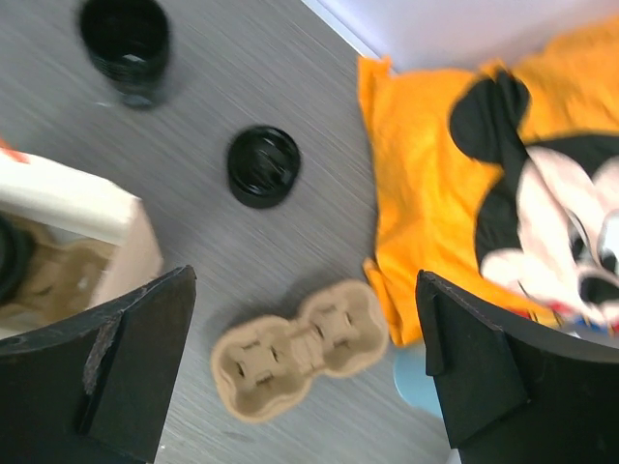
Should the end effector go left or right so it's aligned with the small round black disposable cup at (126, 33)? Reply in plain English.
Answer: Relative to the gripper, the small round black disposable cup at (126, 33) is on the left.
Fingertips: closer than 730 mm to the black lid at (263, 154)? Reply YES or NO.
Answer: YES
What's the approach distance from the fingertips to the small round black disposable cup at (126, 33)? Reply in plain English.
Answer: The forward distance from the fingertips along the approach axis to the small round black disposable cup at (126, 33) is 0.364 m.
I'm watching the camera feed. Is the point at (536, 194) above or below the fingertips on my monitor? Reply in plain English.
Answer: The point at (536, 194) appears above the fingertips in the image.
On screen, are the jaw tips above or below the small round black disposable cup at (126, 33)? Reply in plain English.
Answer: In the photo, the jaw tips are below the small round black disposable cup at (126, 33).
